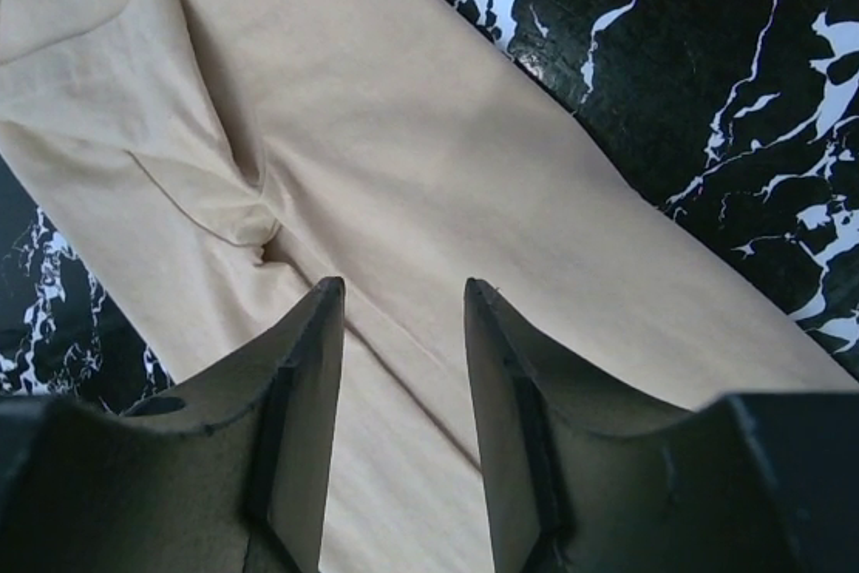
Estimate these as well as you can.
### From the gripper, is the cloth located at <243, 110> toward the left or right edge of the image?
left

### Does a forward translation of 20 cm leave the gripper's fingertips short of the point level with the cloth located at <243, 110>? Reply YES or NO.
NO

